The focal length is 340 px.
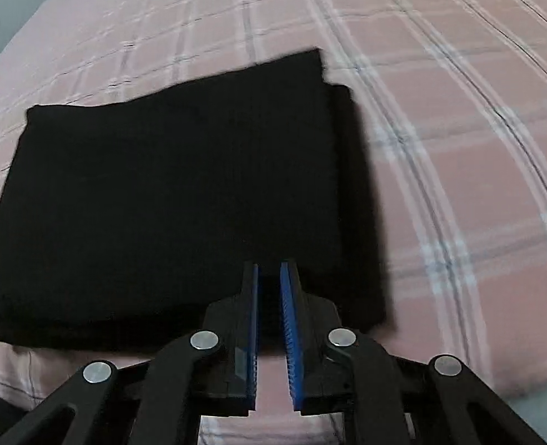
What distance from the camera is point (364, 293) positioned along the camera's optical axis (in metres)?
0.170

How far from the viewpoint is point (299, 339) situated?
8.1 cm

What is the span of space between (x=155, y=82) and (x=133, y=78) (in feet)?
0.156

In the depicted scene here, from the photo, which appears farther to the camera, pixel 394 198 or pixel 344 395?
pixel 394 198

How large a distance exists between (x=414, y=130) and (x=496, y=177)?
0.065m

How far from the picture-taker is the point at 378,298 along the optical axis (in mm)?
170

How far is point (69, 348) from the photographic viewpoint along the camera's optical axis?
0.203 m

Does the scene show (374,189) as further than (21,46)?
No

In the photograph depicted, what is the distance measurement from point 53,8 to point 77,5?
0.265 meters

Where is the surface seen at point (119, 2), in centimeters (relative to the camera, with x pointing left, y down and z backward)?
(30.6, -42.9, -52.8)

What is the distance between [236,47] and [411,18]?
0.182 metres

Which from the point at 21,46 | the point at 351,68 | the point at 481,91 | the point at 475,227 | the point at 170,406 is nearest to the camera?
the point at 170,406

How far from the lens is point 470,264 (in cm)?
16.4

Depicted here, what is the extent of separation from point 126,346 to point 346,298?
0.135 m

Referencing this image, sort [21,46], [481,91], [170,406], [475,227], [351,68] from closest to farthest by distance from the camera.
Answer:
[170,406] < [475,227] < [481,91] < [351,68] < [21,46]

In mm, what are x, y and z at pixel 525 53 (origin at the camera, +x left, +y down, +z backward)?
(-225, -141, -214)

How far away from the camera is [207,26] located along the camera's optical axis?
359 millimetres

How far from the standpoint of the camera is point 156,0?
1.515 ft

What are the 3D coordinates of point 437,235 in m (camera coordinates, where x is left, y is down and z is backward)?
(-0.092, 0.009, -0.177)

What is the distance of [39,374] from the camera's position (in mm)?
204

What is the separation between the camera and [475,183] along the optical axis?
183 millimetres

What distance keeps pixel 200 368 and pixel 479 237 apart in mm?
165

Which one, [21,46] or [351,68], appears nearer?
[351,68]
